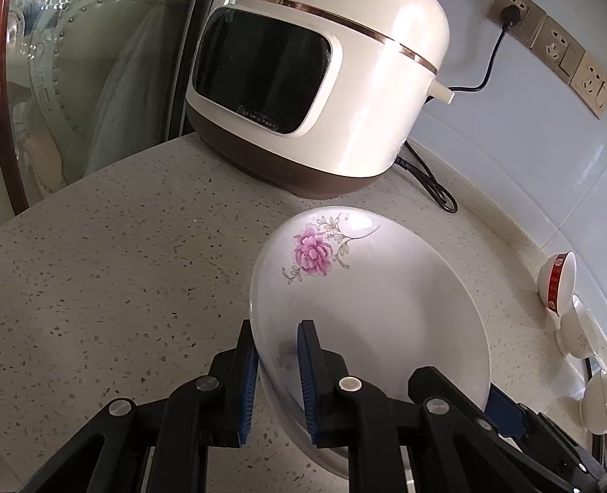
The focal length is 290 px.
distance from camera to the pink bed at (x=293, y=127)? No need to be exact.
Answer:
No pink bed in this image.
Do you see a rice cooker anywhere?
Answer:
Yes.
